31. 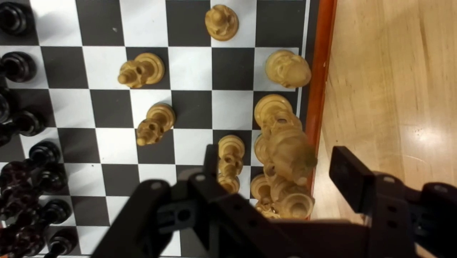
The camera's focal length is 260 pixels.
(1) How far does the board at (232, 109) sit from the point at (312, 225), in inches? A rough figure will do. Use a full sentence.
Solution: The point at (312, 225) and the board at (232, 109) sit about 7 inches from each other.
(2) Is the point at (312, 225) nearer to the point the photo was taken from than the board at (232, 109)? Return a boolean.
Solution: True
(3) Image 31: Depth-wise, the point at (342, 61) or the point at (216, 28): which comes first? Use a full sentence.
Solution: Between the point at (342, 61) and the point at (216, 28), the lens is nearest to the point at (216, 28).
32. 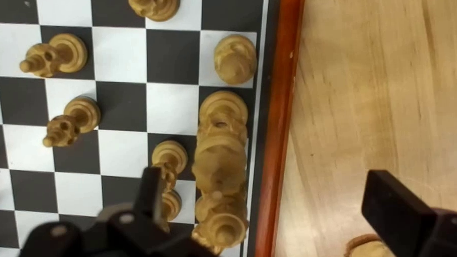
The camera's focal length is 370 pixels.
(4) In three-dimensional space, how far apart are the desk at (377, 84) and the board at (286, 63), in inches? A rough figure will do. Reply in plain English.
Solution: Straight-line distance, the desk at (377, 84) to the board at (286, 63): 3 inches.
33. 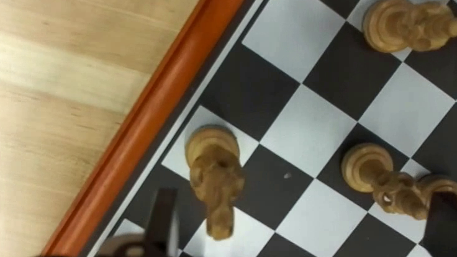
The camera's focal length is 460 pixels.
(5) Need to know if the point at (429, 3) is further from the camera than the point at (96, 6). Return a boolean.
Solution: False
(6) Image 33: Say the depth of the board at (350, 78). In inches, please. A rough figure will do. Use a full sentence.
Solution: From where the picture was taken, the board at (350, 78) is about 10 inches away.
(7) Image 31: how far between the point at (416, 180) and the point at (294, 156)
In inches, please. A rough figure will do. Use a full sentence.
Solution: The point at (416, 180) and the point at (294, 156) sit about 9 inches from each other.
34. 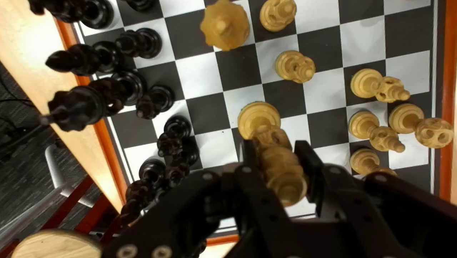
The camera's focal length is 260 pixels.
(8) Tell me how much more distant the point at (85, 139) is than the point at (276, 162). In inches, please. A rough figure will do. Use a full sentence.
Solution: Along the optical axis, the point at (85, 139) is offset behind the point at (276, 162) by 6 inches.
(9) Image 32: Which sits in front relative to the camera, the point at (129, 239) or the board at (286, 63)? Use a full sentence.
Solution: Looking at the point at (129, 239) and the board at (286, 63), the camera sits closer to the point at (129, 239).
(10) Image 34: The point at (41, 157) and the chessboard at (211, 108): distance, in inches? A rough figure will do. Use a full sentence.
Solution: A straight line from the point at (41, 157) to the chessboard at (211, 108) would be 64 inches long.
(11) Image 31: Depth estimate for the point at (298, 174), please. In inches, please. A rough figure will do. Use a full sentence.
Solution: The distance between the camera and the point at (298, 174) comes out to 6 inches.
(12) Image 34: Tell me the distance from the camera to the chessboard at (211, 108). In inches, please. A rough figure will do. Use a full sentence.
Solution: The chessboard at (211, 108) appears at a camera distance of 11 inches.
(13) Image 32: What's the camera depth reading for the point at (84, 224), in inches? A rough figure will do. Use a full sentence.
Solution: The point at (84, 224) appears at a camera distance of 12 inches.
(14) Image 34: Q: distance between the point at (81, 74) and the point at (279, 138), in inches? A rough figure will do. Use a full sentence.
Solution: The point at (81, 74) and the point at (279, 138) sit about 7 inches from each other.
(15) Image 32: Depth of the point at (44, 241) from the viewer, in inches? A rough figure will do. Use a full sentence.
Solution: The image puts the point at (44, 241) at a depth of 4 inches.
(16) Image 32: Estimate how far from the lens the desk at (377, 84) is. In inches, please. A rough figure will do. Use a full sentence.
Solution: The desk at (377, 84) lies at roughly 12 inches from the camera.
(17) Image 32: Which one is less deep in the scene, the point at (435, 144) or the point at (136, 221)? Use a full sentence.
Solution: Looking at the point at (435, 144) and the point at (136, 221), the camera sits closer to the point at (136, 221).
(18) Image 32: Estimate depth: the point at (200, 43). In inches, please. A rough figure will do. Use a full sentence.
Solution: The point at (200, 43) sits 10 inches from the camera.
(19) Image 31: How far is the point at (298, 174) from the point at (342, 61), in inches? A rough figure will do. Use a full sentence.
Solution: The distance from the point at (298, 174) to the point at (342, 61) is 6 inches.
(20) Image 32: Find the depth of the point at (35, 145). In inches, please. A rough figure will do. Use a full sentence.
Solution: Along the camera's viewing axis, the point at (35, 145) is 11 inches out.
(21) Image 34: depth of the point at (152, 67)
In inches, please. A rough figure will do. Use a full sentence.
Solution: In camera coordinates, the point at (152, 67) has a depth of 10 inches.
